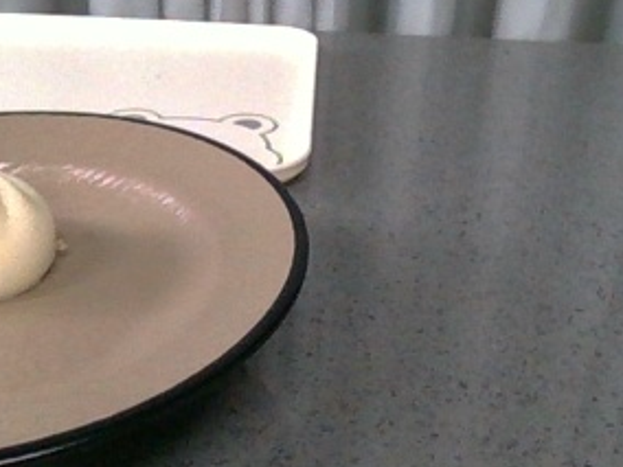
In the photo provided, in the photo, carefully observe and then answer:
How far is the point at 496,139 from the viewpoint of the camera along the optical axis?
1.734 ft

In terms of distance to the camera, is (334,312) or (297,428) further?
(334,312)

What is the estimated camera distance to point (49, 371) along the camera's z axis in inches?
10.52

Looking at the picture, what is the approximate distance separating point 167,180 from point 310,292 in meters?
0.073

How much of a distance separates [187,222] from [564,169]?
0.247 metres

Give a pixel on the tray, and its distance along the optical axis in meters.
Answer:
(95, 69), 0.603 meters

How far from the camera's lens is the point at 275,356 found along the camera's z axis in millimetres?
316

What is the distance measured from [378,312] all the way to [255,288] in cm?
9.0

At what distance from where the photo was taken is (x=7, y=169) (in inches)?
14.53

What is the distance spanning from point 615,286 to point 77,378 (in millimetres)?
234

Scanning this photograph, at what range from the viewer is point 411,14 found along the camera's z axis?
72.7cm

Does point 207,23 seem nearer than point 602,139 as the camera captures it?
No

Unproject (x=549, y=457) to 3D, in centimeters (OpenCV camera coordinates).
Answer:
(7.4, 7.0, 27.7)

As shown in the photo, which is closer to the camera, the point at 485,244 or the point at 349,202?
the point at 485,244

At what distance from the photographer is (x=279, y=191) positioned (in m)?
0.323

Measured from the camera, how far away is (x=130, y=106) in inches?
21.27

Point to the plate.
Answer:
(161, 268)

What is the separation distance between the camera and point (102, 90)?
1.853 ft

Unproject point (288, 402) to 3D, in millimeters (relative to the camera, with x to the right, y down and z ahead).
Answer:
(-8, 57, 293)
